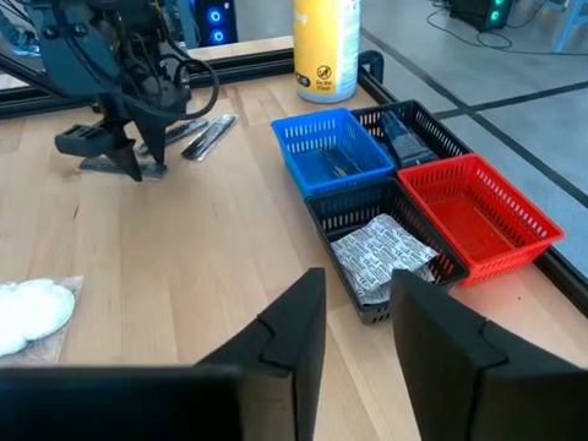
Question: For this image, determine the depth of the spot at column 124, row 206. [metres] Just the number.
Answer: 0.52

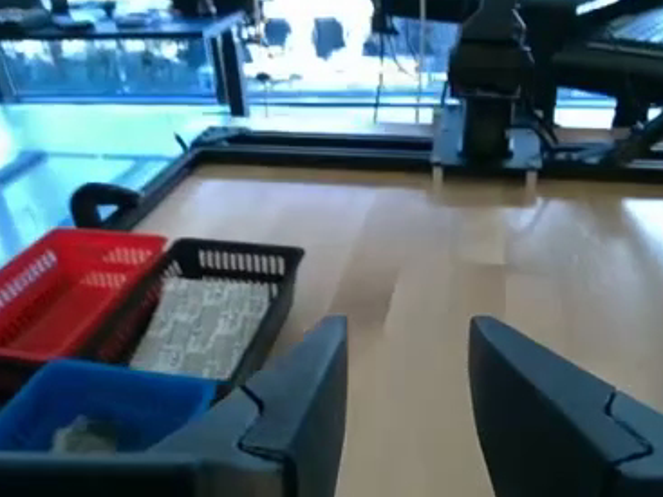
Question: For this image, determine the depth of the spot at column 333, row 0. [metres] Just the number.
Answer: 2.96

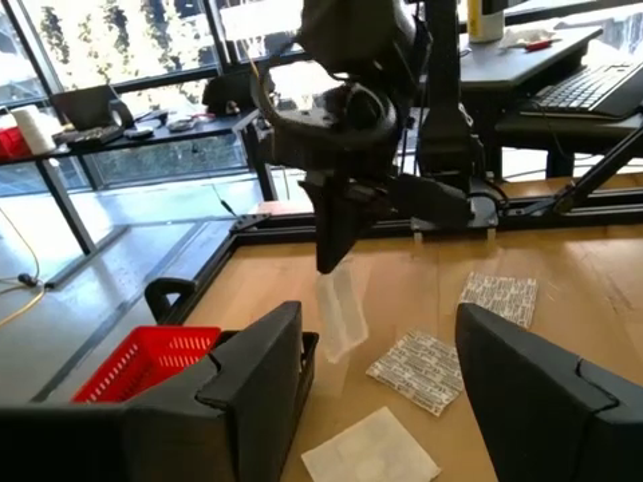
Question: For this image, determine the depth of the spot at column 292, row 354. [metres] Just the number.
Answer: 0.09

